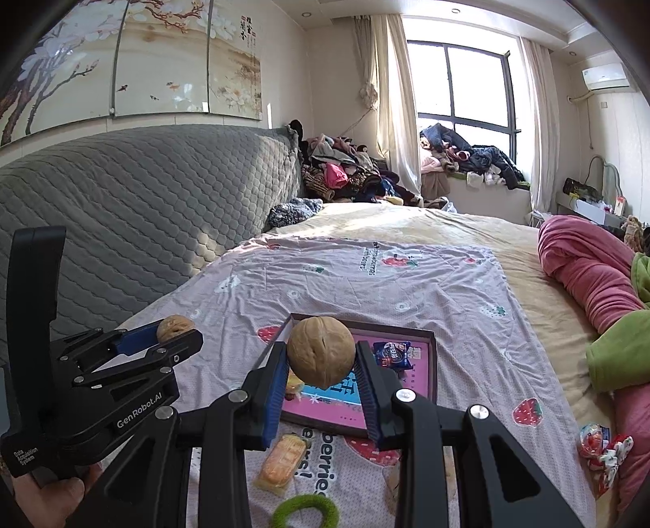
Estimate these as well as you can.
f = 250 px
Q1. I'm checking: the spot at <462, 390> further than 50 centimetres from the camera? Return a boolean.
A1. False

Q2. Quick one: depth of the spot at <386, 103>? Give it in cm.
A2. Approximately 196 centimetres.

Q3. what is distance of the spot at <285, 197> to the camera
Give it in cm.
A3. Approximately 148 centimetres.

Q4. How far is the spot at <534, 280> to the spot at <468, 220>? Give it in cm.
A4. Approximately 74 centimetres.

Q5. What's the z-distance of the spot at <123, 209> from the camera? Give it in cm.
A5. Approximately 55 centimetres.

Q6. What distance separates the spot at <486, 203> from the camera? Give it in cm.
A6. Approximately 223 centimetres.

